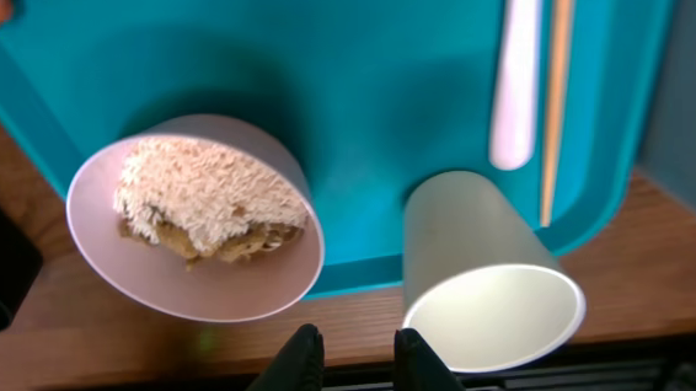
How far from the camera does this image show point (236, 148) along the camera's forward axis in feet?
0.541

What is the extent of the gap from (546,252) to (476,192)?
49mm

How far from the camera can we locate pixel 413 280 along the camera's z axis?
177 mm

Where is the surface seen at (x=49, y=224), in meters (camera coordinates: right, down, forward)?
(-0.188, 0.018, 0.254)

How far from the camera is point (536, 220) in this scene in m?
0.246

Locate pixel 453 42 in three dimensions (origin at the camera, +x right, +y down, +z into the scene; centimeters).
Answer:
(4.9, -7.1, 18.6)

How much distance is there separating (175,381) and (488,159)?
338mm

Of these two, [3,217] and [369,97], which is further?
[3,217]

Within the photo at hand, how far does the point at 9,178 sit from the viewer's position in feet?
0.769

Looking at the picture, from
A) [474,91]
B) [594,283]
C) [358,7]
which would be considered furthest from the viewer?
[594,283]

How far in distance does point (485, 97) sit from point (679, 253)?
0.197 metres

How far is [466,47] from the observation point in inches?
7.34

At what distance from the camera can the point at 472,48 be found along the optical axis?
18.7cm

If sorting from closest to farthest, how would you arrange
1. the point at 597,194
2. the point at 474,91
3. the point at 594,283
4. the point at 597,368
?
the point at 474,91
the point at 597,194
the point at 594,283
the point at 597,368

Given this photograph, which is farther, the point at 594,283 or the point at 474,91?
the point at 594,283

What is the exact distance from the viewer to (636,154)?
0.207 metres

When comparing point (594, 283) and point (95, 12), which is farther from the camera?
point (594, 283)

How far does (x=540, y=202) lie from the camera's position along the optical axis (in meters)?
0.238

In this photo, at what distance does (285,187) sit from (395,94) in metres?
0.074

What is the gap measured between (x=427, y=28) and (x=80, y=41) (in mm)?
159

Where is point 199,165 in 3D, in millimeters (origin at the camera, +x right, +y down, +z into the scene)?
(-74, -15, 202)

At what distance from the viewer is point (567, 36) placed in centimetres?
17.8

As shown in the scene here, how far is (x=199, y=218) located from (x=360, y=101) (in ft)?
0.342
